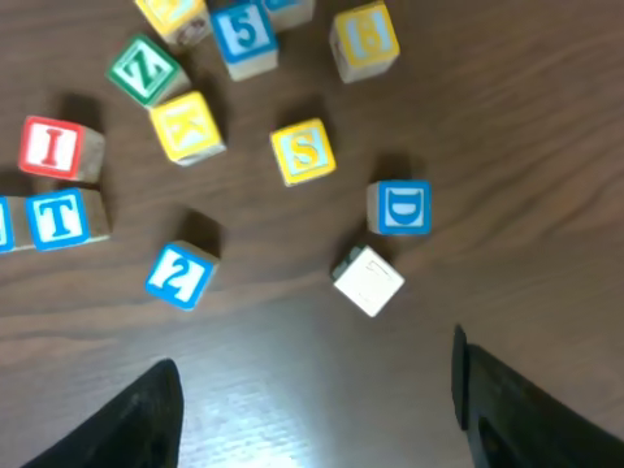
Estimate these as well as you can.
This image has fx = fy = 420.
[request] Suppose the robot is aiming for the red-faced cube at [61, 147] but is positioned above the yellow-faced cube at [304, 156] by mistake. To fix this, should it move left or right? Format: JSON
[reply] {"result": "left"}
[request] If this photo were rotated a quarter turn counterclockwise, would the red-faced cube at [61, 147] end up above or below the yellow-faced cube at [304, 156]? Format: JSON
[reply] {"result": "below"}
